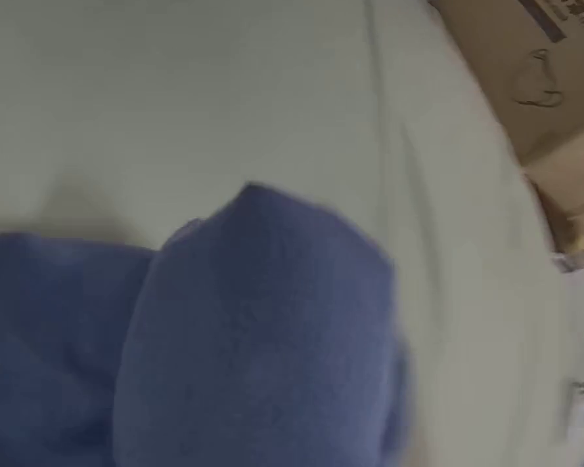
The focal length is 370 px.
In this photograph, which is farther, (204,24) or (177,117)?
(204,24)

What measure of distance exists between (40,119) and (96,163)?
0.042 meters

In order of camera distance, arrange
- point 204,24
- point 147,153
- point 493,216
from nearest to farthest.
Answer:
point 147,153 < point 204,24 < point 493,216

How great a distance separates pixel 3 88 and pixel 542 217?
0.758 metres

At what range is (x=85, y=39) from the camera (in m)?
0.197

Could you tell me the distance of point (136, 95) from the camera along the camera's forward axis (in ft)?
0.645

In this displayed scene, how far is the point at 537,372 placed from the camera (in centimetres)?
37.4

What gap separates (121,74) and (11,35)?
81 millimetres

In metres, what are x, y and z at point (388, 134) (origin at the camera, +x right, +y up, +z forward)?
(0.089, 0.091, 0.332)

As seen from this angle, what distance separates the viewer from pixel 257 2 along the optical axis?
32.5 centimetres

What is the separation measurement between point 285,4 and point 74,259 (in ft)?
1.138

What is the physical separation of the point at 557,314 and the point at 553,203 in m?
0.321

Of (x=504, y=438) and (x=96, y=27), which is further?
(x=504, y=438)

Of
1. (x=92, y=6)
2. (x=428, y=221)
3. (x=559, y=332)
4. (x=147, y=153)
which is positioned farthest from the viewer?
(x=559, y=332)

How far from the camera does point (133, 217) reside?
163 mm

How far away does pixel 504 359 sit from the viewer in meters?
0.323

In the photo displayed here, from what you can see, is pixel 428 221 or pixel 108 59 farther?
pixel 428 221

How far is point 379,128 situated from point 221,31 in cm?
15.6

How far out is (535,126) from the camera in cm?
59.5

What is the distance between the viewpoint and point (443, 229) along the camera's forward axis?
1.058 feet

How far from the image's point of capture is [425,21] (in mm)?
687

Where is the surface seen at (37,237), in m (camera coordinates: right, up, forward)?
(-0.103, 0.002, 0.128)

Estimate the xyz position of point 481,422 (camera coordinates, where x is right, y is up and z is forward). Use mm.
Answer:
(169, -150, 267)
